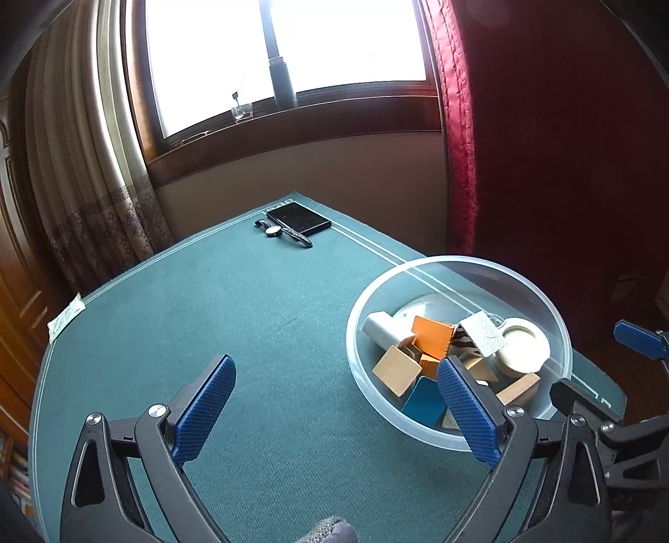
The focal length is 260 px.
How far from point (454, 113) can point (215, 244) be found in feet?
1.992

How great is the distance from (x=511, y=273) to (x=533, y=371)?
0.128 m

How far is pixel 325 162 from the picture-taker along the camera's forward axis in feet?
2.303

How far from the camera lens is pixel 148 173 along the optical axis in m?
0.713

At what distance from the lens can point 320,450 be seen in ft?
0.567

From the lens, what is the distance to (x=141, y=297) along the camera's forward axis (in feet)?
1.246

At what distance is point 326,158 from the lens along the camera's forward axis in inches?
27.32

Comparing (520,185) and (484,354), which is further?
(520,185)

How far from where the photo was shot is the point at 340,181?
734 millimetres

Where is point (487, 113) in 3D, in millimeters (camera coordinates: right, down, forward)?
(303, -333, 359)

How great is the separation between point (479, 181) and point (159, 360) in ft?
2.117

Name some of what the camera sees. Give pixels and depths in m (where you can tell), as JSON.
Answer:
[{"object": "phone", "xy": [300, 217], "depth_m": 0.497}, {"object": "clear bowl", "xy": [555, 317]}]

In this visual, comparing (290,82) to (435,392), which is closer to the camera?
(435,392)

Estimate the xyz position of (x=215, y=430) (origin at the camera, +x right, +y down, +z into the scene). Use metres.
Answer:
(-0.110, 0.138, 0.191)

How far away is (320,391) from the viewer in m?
0.218

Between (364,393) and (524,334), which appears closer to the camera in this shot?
(364,393)

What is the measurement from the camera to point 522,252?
0.496 metres

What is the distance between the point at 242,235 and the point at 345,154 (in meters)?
0.402
